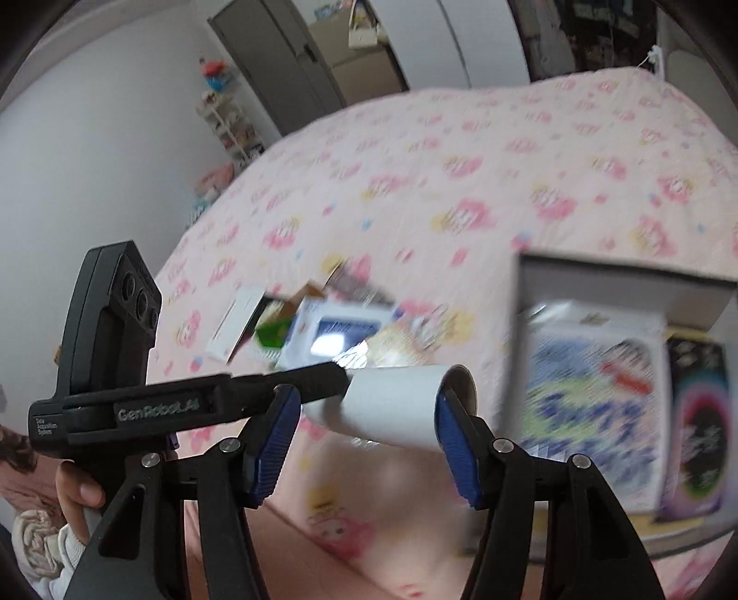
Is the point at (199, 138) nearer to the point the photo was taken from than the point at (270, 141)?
Yes.

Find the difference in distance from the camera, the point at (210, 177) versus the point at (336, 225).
1.30 m.

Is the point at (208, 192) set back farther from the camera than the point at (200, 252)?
Yes.

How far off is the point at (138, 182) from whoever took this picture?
1.45 m.

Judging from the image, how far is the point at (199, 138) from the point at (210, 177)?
0.45 m.

